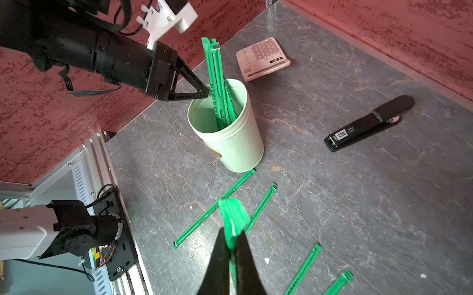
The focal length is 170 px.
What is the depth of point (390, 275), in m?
0.270
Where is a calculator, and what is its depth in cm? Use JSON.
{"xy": [261, 58], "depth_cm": 45.3}
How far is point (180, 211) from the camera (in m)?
0.393
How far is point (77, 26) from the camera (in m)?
0.181
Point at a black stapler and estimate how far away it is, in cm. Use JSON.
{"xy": [385, 117], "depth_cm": 29.9}
